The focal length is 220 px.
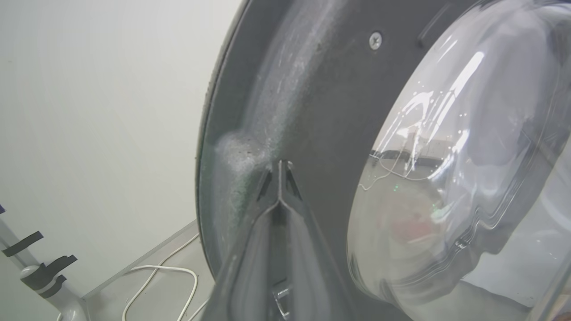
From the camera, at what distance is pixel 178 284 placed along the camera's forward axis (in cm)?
74.7

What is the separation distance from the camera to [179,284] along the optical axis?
29.44 inches
